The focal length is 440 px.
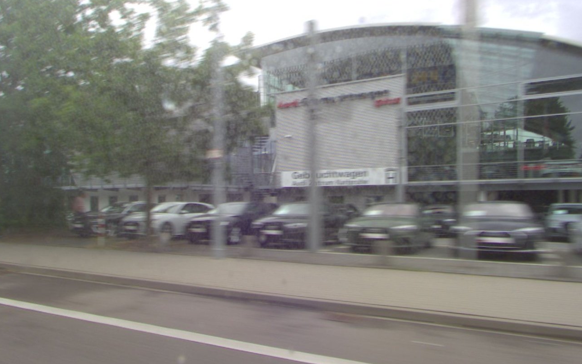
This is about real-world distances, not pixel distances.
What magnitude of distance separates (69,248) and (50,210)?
7.68 m

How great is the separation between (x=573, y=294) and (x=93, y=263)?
8986 millimetres

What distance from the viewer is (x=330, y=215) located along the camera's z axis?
1502 cm

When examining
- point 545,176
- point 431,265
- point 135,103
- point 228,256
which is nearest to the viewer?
point 431,265

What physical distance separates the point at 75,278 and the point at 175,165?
13.1ft

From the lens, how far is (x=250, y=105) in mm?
14190

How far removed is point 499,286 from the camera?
7184mm

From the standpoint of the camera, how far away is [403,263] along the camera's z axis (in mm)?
9604

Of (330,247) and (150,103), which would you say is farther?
(330,247)

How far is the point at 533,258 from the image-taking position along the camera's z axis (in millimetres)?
10580

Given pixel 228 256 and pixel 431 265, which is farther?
pixel 228 256

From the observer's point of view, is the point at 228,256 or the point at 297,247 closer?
the point at 228,256

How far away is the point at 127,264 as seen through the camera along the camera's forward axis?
948cm

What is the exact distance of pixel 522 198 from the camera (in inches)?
2232

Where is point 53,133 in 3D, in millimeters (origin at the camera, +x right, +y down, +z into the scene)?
(-6706, -1315, 11958)

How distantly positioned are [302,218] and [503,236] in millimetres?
5239

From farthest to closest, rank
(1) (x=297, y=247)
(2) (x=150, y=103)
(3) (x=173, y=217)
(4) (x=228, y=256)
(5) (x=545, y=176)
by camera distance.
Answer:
(5) (x=545, y=176), (3) (x=173, y=217), (1) (x=297, y=247), (2) (x=150, y=103), (4) (x=228, y=256)

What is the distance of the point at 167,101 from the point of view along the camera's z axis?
11.2m

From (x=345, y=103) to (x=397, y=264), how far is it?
21.1 m

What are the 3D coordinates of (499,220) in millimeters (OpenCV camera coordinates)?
(4852, 873, 10897)

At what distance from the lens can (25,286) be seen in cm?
770

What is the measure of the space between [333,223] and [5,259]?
371 inches

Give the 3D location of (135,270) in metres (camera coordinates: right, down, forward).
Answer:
(-3.19, 1.74, 8.75)
